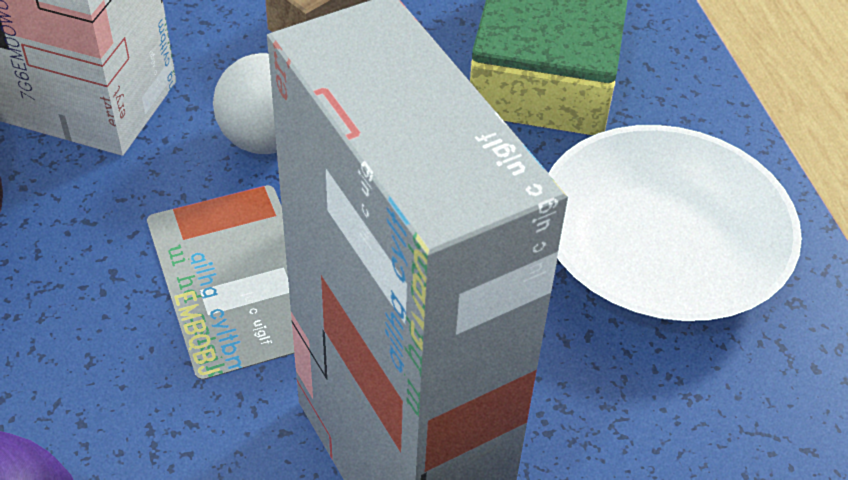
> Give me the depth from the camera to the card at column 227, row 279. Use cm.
47.1 cm
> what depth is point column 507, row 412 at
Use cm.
33.3 cm
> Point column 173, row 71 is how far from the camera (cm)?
53.9 cm
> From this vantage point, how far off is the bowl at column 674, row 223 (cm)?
49.4 cm
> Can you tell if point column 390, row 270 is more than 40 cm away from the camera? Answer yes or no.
no
